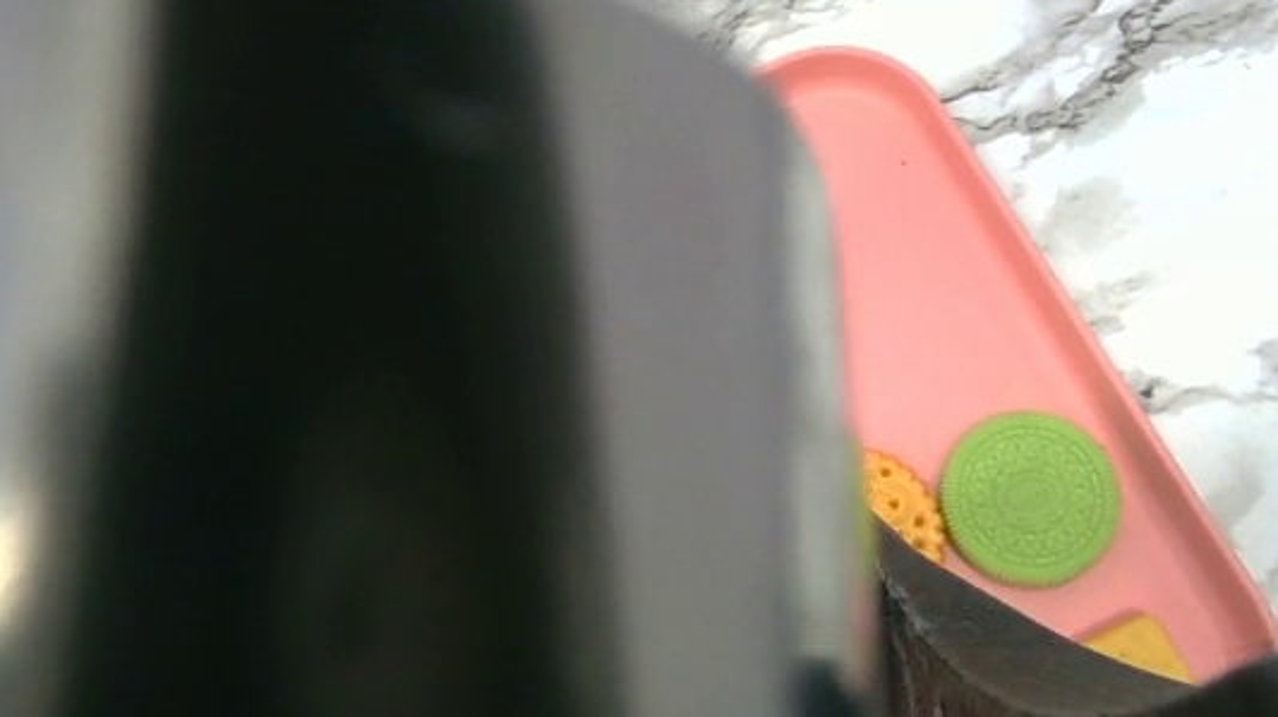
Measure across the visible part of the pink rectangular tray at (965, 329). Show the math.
Actual span ≈ 6.3 cm
Opposite edges: (879, 449), (1083, 318)
Apparent span = √((1083 − 879)² + (449 − 318)²) = 242 px
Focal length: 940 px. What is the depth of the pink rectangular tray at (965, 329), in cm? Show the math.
Depth = focal length × actual span / apparent span = 940 × 6.3 / 242 = 24.5 cm
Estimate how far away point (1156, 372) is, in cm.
24.8
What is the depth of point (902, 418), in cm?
25.3
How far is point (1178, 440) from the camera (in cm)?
24.3
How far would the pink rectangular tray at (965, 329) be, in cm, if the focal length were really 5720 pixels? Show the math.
Depth = focal length × actual span / apparent span = 5720 × 6.3 / 242 = 148.9 cm
